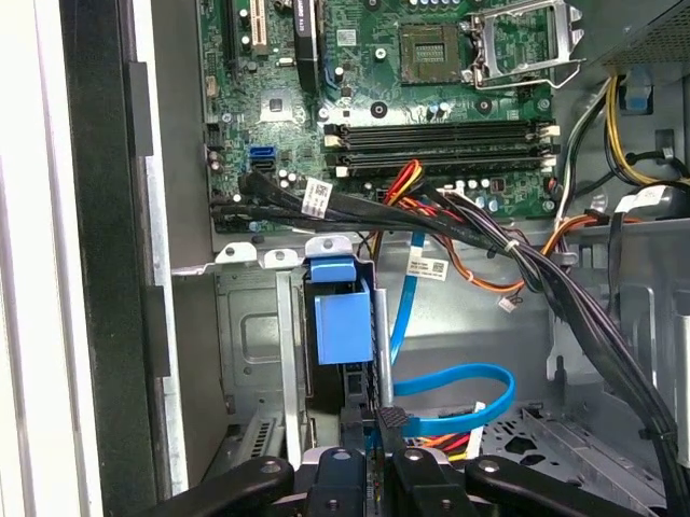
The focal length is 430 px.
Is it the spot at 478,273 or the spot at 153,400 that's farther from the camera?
The spot at 478,273 is deeper.
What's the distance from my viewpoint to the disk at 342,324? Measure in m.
It's roughly 0.16 metres from the lens.
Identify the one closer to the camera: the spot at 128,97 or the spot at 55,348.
It's the spot at 128,97.
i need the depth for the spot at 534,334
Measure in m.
I'd say 0.32 metres.
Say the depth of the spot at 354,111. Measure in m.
It's roughly 0.30 metres from the lens.
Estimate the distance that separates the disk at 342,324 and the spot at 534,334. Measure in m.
~0.22 metres
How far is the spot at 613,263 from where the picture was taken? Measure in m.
I'd say 0.24 metres.
